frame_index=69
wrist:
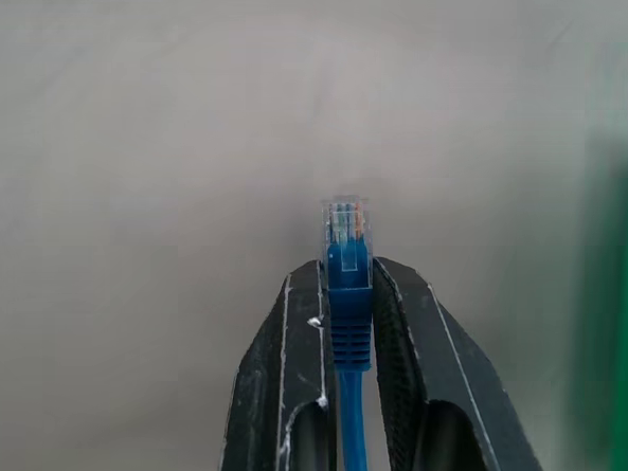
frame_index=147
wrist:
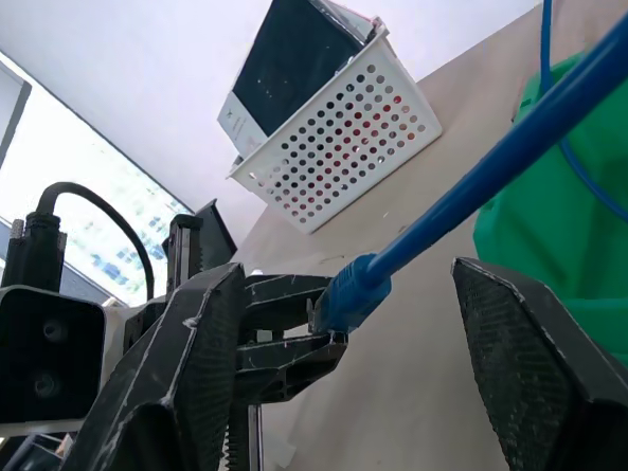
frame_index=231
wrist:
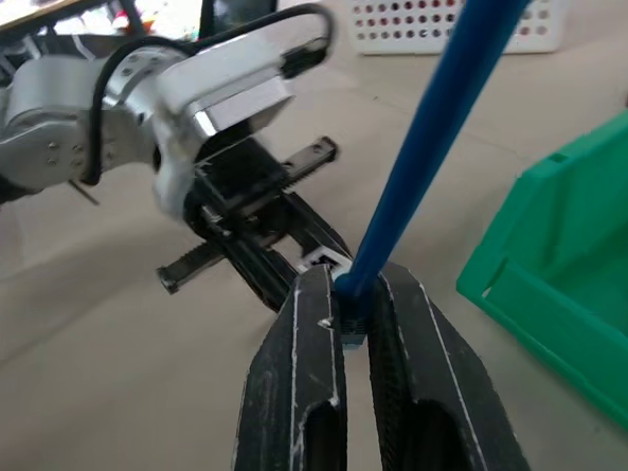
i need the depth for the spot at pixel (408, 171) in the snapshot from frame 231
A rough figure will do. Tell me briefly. Looks like 61 millimetres.
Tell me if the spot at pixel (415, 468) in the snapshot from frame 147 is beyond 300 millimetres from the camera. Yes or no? No.
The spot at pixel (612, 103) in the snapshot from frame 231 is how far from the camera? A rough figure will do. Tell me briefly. Estimated at 324 millimetres.
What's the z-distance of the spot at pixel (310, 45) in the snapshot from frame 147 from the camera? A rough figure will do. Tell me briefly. Around 464 millimetres.
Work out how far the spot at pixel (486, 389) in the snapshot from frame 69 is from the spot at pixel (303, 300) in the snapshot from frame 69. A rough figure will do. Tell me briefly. roughly 33 millimetres
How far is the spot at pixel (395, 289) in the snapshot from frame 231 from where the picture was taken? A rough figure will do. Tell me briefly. 80 millimetres.
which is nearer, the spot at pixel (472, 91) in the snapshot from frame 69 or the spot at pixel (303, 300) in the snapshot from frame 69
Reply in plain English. Should be the spot at pixel (303, 300) in the snapshot from frame 69.
